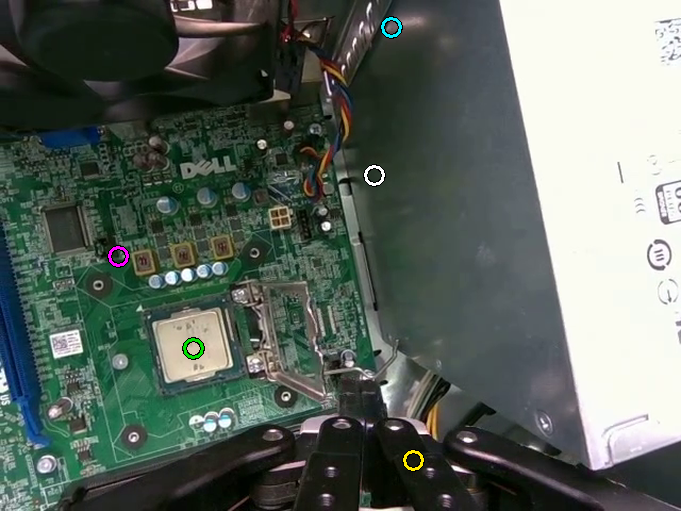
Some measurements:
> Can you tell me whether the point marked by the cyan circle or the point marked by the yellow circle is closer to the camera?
The point marked by the yellow circle.
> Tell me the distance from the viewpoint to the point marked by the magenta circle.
20.2 centimeters.
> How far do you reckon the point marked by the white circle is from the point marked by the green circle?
11.9 centimeters.
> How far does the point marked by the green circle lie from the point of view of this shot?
20.2 centimeters.
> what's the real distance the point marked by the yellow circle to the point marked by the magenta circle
17.0 centimeters.
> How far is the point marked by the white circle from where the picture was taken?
19.0 centimeters.
